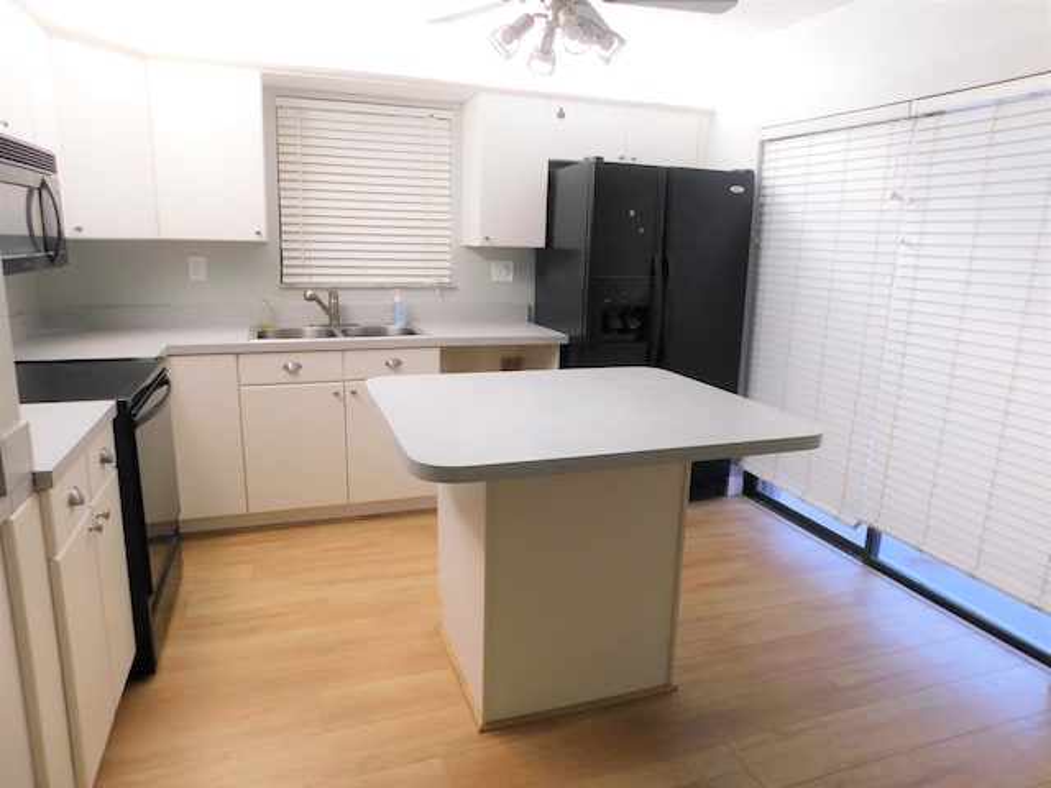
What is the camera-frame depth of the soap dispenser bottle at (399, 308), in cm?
367.3
